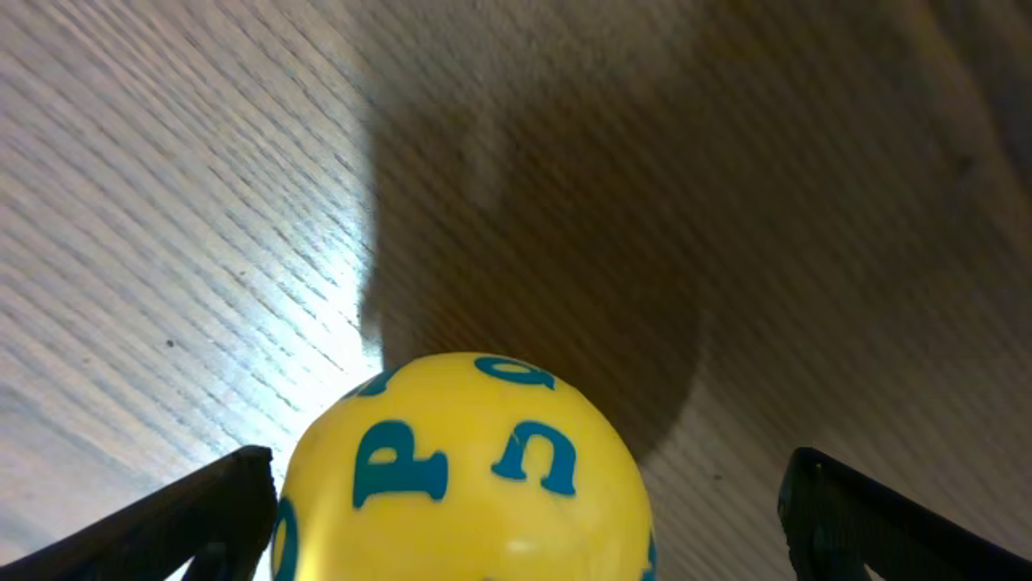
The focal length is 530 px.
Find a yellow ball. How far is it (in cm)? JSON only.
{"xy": [463, 478], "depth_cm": 7.1}
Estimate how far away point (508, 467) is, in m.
0.073
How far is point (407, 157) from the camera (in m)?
0.106
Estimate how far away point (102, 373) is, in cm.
12.6
